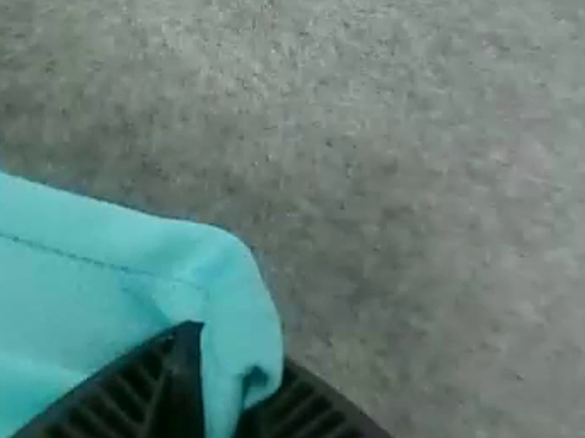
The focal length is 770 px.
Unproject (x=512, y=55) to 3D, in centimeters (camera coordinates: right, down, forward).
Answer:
(11.3, -8.4, 40.2)

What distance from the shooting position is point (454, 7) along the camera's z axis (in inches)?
15.79

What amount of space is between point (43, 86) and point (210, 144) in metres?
0.07

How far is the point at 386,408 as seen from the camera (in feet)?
1.04

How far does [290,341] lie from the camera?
31.3cm

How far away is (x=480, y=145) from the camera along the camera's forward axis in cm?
37.7

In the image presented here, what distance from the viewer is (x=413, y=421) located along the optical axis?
318 mm

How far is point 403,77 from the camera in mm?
376

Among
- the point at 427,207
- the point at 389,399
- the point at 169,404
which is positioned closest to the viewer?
the point at 169,404

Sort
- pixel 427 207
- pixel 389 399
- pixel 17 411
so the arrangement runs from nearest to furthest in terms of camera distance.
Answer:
pixel 17 411
pixel 389 399
pixel 427 207

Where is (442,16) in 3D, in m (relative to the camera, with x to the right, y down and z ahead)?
(0.077, -0.104, 0.397)

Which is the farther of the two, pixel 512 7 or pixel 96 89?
pixel 512 7

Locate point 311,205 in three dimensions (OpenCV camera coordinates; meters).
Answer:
(0.008, -0.006, 0.338)

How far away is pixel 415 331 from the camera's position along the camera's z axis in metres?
0.33

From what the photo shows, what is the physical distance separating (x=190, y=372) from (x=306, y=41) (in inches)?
10.64

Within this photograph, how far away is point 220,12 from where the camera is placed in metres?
0.36

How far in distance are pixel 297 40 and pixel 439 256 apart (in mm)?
121

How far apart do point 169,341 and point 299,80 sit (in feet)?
0.81

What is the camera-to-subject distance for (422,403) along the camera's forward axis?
322mm

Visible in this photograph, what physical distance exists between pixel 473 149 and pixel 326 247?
0.10m

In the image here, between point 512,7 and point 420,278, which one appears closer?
point 420,278

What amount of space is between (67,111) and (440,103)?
0.18m

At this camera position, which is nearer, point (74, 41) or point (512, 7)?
point (74, 41)
